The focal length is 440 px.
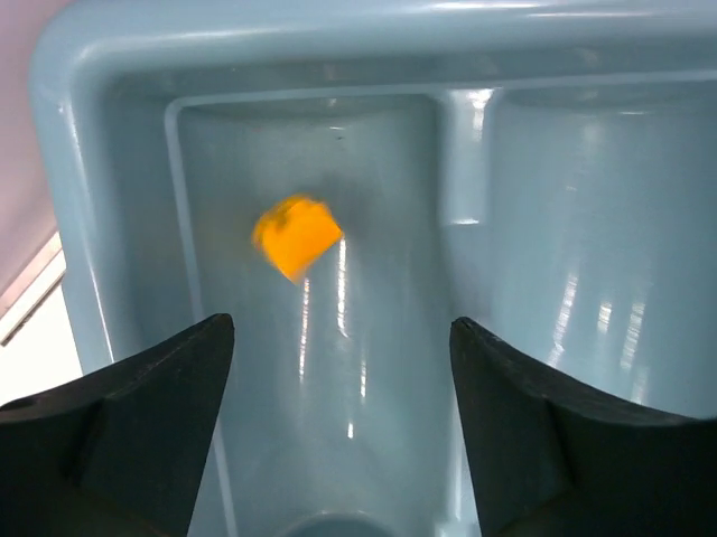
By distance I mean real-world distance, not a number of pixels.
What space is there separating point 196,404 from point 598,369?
20.2cm

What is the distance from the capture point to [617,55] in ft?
0.451

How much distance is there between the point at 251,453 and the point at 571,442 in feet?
0.651

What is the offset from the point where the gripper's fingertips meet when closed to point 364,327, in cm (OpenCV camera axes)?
(1.1, 1.0, 7.8)

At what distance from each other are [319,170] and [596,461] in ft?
0.566

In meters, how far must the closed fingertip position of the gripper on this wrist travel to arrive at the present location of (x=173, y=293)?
0.074

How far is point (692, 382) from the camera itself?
196 millimetres

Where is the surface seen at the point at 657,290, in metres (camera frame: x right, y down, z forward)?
(0.142, 0.007, 0.203)

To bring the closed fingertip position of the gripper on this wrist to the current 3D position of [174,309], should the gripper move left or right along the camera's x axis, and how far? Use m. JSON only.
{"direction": "left", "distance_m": 0.068}

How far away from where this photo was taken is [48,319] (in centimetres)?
25.5

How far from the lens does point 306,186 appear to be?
0.683 ft

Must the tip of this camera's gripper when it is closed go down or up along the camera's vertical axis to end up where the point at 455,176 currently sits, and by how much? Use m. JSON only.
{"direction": "up", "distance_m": 0.054}

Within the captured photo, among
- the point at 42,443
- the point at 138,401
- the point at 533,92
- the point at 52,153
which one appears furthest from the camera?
the point at 533,92

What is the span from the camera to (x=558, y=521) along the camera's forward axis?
73 millimetres

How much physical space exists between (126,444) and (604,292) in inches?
8.27

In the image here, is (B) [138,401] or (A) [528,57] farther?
(A) [528,57]

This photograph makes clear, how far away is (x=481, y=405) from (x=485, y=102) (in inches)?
4.16

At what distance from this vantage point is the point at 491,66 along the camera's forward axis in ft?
0.471

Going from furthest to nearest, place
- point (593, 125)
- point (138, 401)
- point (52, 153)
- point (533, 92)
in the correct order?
point (593, 125)
point (533, 92)
point (52, 153)
point (138, 401)

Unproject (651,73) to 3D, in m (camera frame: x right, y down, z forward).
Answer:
(0.103, -0.070, 0.150)

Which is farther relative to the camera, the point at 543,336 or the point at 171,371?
the point at 543,336

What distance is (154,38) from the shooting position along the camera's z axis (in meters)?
0.123

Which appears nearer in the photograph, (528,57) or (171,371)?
(171,371)

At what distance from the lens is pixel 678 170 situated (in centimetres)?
18.5

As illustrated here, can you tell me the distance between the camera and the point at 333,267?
0.221 m

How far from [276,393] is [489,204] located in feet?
0.472

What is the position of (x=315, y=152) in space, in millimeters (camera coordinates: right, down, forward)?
(-18, -57, 203)
